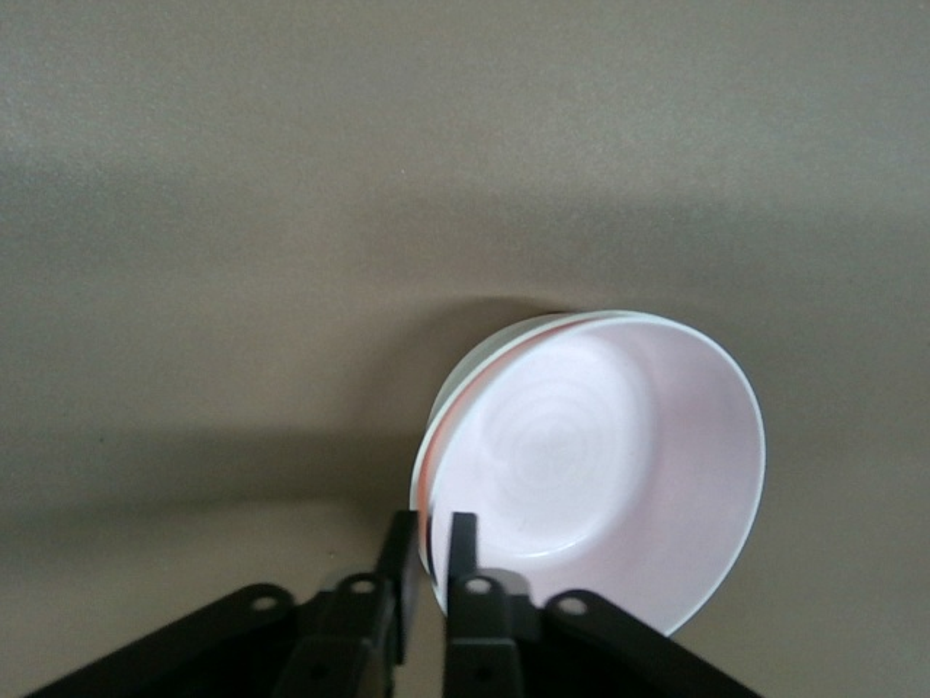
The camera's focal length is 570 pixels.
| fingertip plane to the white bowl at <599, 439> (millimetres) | 45 |
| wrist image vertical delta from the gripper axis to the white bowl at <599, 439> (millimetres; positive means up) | +27 |
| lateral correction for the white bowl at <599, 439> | right |
